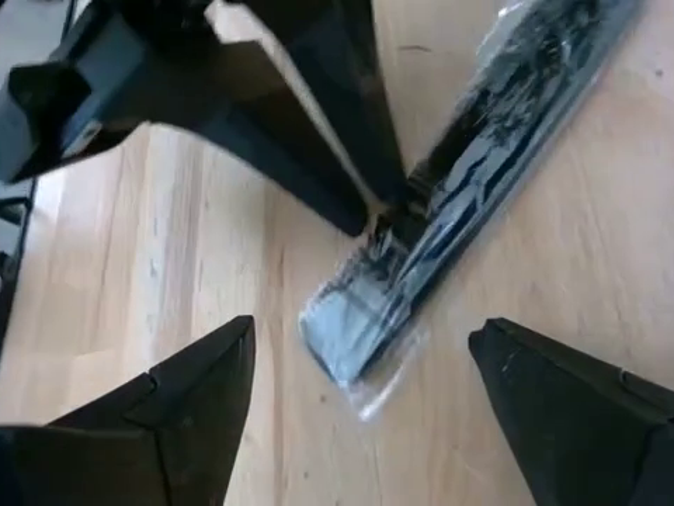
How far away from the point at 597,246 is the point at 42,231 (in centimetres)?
30.6

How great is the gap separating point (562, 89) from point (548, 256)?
1.66 inches

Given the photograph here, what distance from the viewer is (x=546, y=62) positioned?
0.385 ft

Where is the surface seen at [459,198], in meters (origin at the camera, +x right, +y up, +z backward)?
(0.032, 0.014, -0.122)

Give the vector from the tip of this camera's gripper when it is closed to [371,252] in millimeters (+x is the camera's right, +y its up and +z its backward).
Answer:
(3, 20, -25)

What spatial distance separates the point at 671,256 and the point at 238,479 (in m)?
0.13

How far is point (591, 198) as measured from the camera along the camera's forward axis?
4.07 inches

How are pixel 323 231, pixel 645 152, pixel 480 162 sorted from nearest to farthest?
pixel 645 152, pixel 480 162, pixel 323 231

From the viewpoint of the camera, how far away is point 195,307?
17.5cm

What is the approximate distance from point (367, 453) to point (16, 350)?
244 mm

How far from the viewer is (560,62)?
0.378ft

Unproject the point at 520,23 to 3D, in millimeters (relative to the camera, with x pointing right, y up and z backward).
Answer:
(50, 62, -125)

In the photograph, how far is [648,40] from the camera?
10.5 centimetres

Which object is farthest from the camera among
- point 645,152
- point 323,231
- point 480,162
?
point 323,231

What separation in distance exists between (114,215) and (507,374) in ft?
0.69

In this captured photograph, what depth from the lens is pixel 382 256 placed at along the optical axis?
0.431 ft

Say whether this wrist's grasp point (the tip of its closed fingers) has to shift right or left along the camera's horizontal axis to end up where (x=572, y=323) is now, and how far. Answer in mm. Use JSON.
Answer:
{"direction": "right", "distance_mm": 43}

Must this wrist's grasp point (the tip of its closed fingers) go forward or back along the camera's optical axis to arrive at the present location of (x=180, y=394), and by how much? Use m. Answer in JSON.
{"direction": "back", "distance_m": 0.043}

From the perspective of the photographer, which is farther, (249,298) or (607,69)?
(249,298)

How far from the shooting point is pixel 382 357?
12.3 centimetres

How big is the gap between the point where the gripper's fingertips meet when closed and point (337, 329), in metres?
0.03

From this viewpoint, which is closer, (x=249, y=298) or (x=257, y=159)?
(x=257, y=159)

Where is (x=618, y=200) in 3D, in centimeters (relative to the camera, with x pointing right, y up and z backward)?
(6.1, 1.1, -10.0)

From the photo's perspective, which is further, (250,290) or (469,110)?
(250,290)

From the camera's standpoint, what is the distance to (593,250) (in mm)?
100

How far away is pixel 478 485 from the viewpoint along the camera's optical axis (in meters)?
0.10
